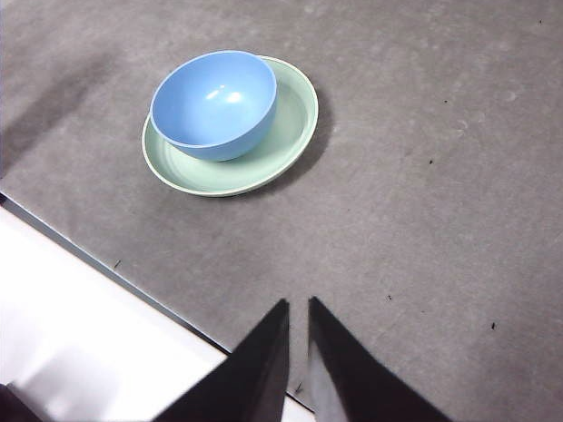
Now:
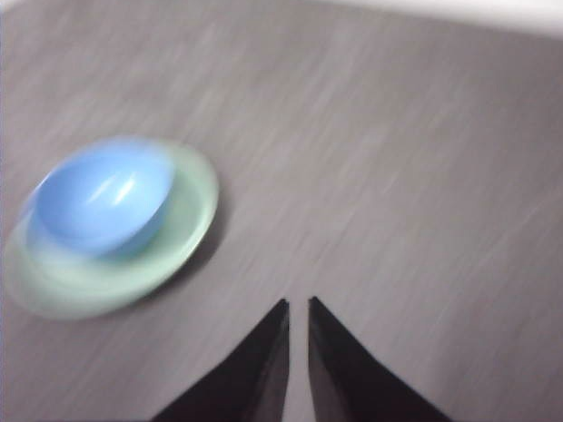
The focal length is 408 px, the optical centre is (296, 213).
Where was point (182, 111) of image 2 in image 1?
[288, 15]
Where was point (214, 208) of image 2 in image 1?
[315, 120]
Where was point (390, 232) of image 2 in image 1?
[508, 151]
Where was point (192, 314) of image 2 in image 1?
[293, 217]
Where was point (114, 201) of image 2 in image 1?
[224, 107]
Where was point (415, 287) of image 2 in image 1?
[530, 210]
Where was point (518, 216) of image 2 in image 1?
out of view
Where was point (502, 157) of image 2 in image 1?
out of view
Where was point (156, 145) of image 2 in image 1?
[263, 52]
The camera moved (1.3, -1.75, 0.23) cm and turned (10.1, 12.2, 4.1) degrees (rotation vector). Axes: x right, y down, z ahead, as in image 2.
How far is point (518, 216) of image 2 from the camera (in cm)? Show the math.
In image 1: out of view, so can't triangulate
Depth ≈ 44.9 cm
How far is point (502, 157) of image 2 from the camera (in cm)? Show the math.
In image 1: out of view, so can't triangulate
Depth ≈ 50.8 cm
